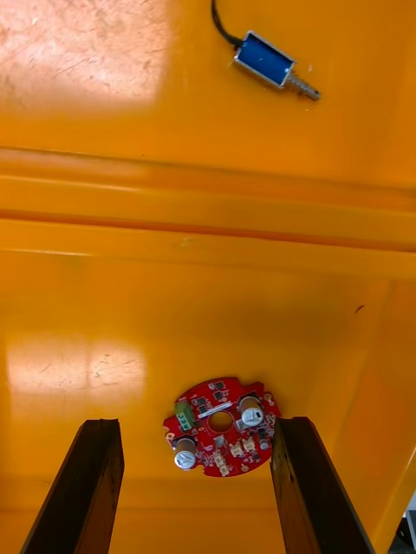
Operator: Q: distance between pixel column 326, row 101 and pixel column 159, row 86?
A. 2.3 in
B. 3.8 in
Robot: B.
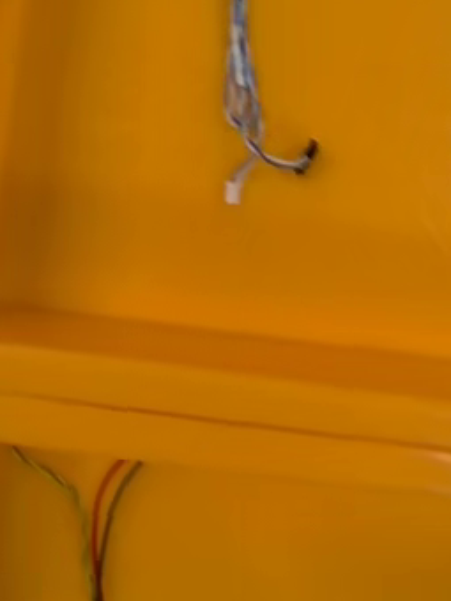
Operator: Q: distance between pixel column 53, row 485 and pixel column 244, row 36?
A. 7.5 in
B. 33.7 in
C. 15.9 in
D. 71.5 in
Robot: A.
